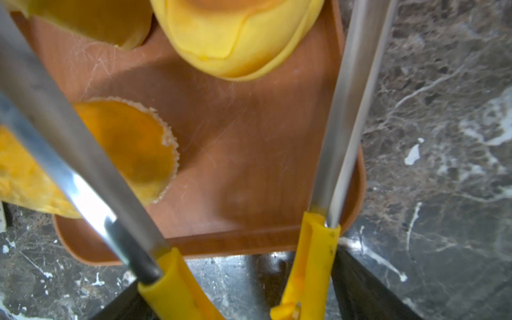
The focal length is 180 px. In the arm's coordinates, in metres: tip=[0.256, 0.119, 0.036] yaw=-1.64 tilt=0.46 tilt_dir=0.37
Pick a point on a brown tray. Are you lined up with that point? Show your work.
Brown tray: at (248, 129)
Going straight down, the gripper lands at: (263, 239)
Error right in the picture ~ -0.011 m
Error up in the picture ~ 0.067 m
Picture right, in the arm's axes = (cos(yaw), sin(yaw)) = (cos(-1.64), sin(-1.64)) = (-0.069, -0.998)
Picture up, in the arm's axes = (-sin(yaw), cos(yaw)) = (0.998, -0.069)
Move = error right * picture right + error up * picture up = -0.011 * (-0.069, -0.998) + 0.067 * (0.998, -0.069) = (0.068, 0.006) m
Target = tip + move = (0.256, 0.119) + (0.068, 0.006) = (0.324, 0.125) m
Distance to move = sqrt(0.068**2 + 0.006**2) = 0.068 m
Lined up (within 0.02 m)? 0.068 >= 0.02, so no
